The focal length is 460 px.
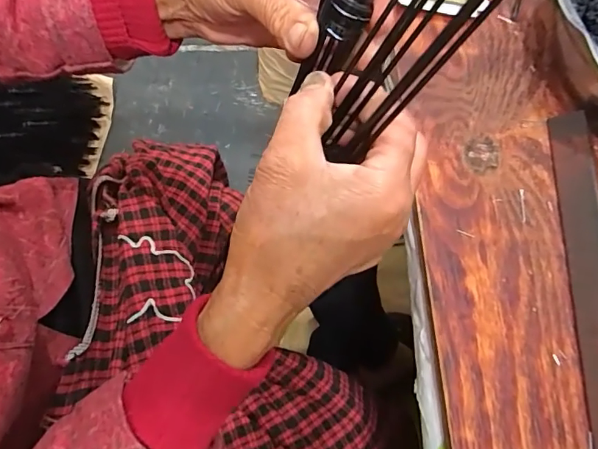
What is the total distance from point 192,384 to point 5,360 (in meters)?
0.14

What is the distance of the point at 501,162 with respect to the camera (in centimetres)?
37.2

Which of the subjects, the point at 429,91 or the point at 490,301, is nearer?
the point at 490,301

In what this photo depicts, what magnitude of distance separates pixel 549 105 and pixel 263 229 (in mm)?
309

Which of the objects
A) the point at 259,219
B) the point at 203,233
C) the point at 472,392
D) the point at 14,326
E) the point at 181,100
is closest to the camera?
the point at 259,219

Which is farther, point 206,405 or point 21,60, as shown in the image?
point 21,60

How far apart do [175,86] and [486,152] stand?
105.7 cm

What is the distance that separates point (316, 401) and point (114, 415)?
339 millimetres

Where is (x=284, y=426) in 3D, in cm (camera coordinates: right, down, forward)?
(-1.5, 20.9, 49.0)

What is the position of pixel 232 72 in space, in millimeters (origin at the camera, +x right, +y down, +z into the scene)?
(-188, -429, 1277)

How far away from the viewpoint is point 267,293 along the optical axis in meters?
0.20

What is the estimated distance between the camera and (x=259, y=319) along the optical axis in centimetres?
20.8

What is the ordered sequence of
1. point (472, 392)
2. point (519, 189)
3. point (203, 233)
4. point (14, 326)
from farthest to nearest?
point (203, 233) > point (519, 189) > point (472, 392) > point (14, 326)

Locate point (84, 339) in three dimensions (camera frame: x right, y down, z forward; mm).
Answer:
(-176, 94, 378)

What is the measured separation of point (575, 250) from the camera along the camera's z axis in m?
0.35

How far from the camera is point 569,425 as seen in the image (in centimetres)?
31.8

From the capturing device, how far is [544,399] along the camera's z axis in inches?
12.61

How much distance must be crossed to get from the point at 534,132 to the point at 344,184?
0.817 ft

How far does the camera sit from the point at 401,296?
1.08 m

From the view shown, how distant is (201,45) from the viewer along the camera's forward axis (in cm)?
128.3

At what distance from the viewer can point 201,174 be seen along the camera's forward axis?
0.50m

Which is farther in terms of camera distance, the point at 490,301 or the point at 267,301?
the point at 490,301

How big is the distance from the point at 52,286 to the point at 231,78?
1.01m
